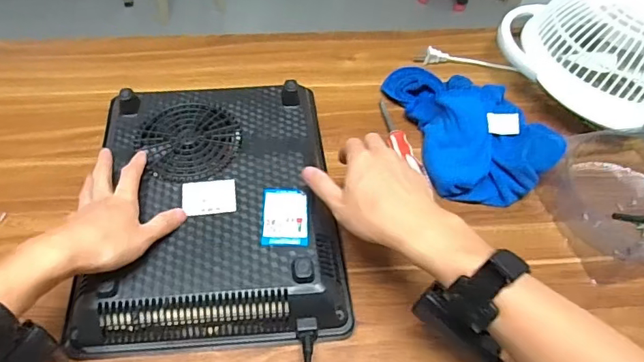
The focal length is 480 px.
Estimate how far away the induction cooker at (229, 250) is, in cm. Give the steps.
Edge pixels: (65, 314), (354, 314)
Physical span ≈ 32.2 cm
Span in the image = 354 − 65 = 289 px
Distance from the camera = focal length × physical span / span in the image = 480 × 32.2 / 289 = 53.5 cm
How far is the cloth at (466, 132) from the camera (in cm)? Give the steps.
Edge pixels: (389, 74), (530, 192)
Physical span ≈ 23.5 cm
Span in the image = √((530 − 389)² + (192 − 74)²) = 184 px
Distance from the camera = focal length × physical span / span in the image = 480 × 23.5 / 184 = 61.3 cm
